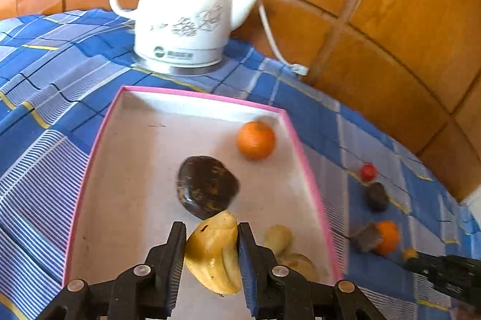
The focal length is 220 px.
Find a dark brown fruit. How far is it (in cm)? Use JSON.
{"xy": [205, 186], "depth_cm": 15.8}
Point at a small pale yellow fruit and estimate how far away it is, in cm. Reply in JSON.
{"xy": [278, 238], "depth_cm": 15.5}
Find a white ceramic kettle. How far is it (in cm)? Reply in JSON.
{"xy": [186, 9], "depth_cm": 22.7}
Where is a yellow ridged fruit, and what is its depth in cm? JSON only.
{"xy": [215, 254], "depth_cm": 9.9}
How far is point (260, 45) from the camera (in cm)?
41.3
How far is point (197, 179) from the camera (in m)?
0.157
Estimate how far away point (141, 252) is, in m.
0.144
